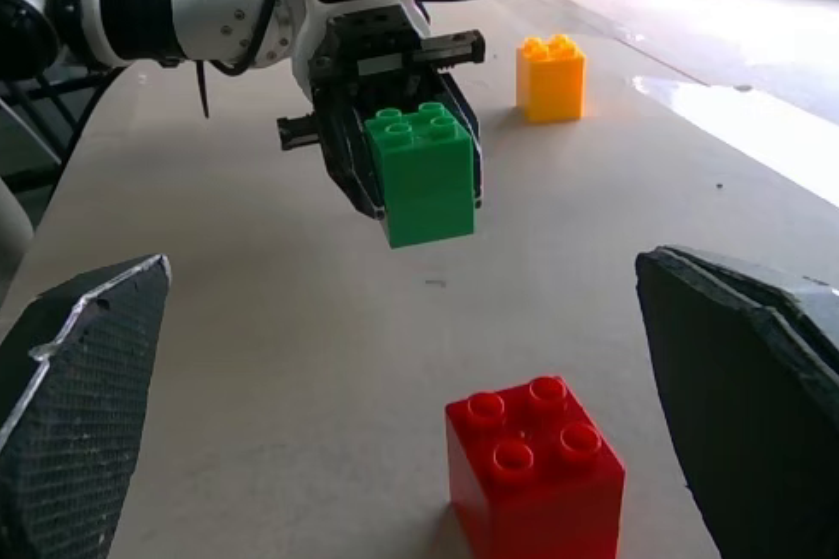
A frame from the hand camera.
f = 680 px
How far would I have to move to get from the red cube at pixel (537, 476) to the green cube at pixel (422, 151) in a straight line? Approximately 11.1 cm.
Give your best guess for how wide the green cube at pixel (422, 151) is. I'd put it at 3.2 cm.
width of the yellow cube at pixel (549, 65)? That'd be about 3.6 cm.
Length of the green cube at pixel (422, 151)? About 4.5 cm.
Depth-wise, which is further back, the red cube at pixel (537, 476) or the green cube at pixel (422, 151)? It would be the green cube.
